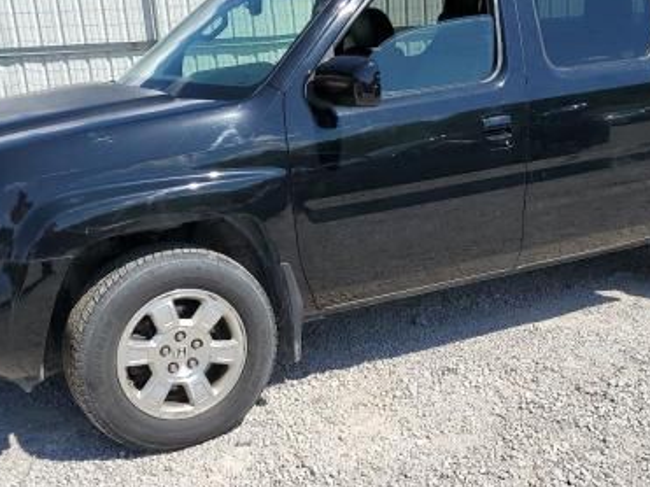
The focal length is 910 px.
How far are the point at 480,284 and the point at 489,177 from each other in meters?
1.53

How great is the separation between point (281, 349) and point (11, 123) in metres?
1.52

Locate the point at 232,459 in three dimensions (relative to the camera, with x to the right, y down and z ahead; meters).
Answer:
(-0.38, 0.87, 3.63)

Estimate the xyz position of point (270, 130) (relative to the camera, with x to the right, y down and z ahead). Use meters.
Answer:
(-0.22, -0.45, 3.69)

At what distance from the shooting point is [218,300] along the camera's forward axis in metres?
3.65

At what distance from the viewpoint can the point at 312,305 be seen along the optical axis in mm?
3992

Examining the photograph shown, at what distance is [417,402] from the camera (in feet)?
13.3

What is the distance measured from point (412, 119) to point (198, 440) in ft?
5.36

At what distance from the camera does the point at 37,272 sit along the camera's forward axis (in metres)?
3.37

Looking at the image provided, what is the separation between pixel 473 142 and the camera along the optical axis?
161 inches

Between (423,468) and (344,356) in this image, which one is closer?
(423,468)

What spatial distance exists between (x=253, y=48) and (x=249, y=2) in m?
0.48

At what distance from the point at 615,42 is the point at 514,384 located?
180cm

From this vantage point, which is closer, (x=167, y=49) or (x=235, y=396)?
(x=235, y=396)

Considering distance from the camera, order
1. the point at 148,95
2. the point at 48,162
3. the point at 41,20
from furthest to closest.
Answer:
the point at 41,20 → the point at 148,95 → the point at 48,162

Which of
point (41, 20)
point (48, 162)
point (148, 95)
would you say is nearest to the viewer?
point (48, 162)

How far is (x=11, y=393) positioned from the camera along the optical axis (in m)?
4.33

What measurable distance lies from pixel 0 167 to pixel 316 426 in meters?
1.65

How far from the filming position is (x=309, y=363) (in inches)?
181

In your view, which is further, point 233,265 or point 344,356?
point 344,356

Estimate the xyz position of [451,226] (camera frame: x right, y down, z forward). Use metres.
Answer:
(0.58, -0.07, 4.14)

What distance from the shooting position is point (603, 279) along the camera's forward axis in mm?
5612

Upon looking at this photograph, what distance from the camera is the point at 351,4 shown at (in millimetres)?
3931
